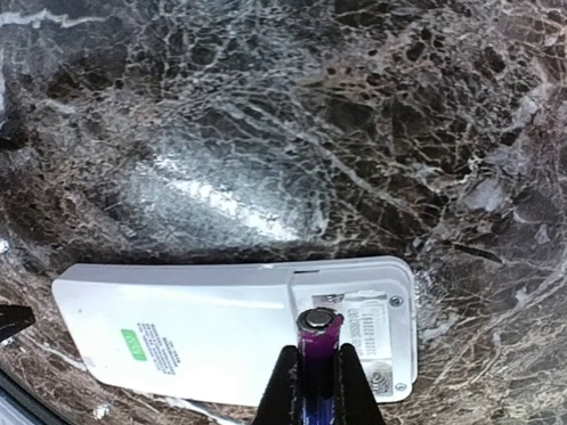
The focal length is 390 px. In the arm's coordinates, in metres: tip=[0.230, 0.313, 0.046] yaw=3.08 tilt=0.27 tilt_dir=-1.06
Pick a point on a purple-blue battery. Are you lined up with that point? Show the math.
Purple-blue battery: at (320, 324)
Where the gripper would land: (316, 360)
Error right in the picture ≈ 0.002 m
Error up in the picture ≈ 0.018 m
Picture right, in the arm's axes = (cos(yaw), sin(yaw)) = (cos(3.08), sin(3.08)) = (-0.998, 0.062)
Picture up, in the arm's axes = (-sin(yaw), cos(yaw)) = (-0.062, -0.998)
Move = error right × picture right + error up × picture up = 0.002 × (-0.998, 0.062) + 0.018 × (-0.062, -0.998) = (-0.003, -0.018) m
Target = tip + move = (0.230, 0.313) + (-0.003, -0.018) = (0.227, 0.295) m
Distance to move = √((-0.003)² + (-0.018)²) = 0.018 m
Lined up (within 0.02 m)? 0.018 < 0.02, so yes
